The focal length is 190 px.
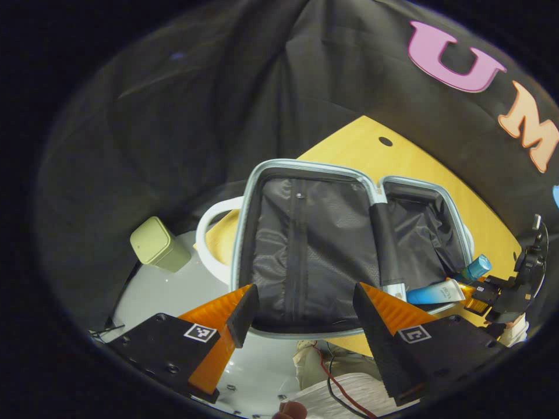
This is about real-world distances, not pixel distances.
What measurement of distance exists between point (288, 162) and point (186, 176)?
23.41 inches

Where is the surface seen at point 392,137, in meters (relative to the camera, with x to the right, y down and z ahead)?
(0.400, -0.307, 0.545)

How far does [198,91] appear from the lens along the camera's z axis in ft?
1.499

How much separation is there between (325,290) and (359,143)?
489mm

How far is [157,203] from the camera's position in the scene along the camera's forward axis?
719 mm

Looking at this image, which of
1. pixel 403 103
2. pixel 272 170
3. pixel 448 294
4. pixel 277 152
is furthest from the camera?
pixel 277 152

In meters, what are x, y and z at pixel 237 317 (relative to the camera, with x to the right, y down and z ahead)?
(-0.027, 0.071, 0.091)

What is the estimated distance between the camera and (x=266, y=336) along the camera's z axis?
0.182 meters

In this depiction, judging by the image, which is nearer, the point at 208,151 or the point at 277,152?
the point at 208,151

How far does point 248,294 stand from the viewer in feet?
0.393

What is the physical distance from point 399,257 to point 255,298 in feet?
0.757

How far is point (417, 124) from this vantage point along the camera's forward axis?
1.511 ft

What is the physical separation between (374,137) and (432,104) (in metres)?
0.263

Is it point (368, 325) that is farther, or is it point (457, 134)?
point (457, 134)

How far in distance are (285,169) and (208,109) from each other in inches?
19.08

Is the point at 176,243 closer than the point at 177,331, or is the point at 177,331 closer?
the point at 177,331

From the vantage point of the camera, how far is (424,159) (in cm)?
49.3

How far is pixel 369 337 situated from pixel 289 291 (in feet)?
0.542

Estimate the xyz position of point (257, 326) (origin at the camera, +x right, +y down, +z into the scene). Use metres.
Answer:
(-0.036, 0.174, 0.201)

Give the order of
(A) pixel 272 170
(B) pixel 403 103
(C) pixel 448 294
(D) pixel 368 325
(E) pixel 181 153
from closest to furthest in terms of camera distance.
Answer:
(D) pixel 368 325, (C) pixel 448 294, (A) pixel 272 170, (B) pixel 403 103, (E) pixel 181 153

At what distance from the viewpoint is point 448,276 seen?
260 millimetres

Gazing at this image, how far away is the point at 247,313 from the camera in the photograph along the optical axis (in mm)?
108

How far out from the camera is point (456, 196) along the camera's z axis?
1.337 feet
